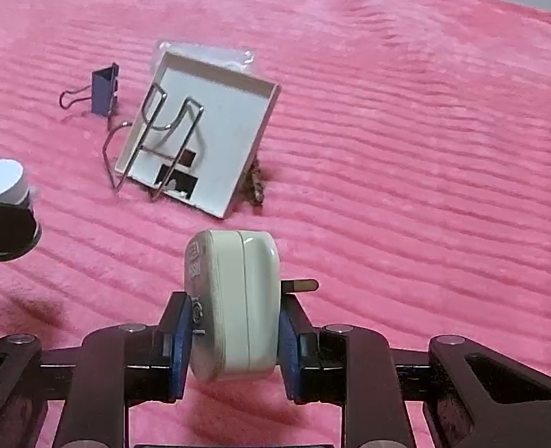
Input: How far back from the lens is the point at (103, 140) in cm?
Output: 35.7 cm
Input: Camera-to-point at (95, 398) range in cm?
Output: 7.1 cm
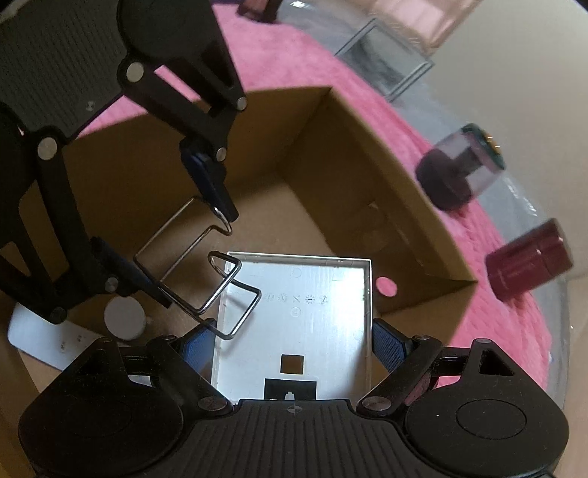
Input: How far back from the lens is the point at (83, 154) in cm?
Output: 11.9 cm
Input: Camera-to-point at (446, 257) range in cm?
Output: 20.4 cm
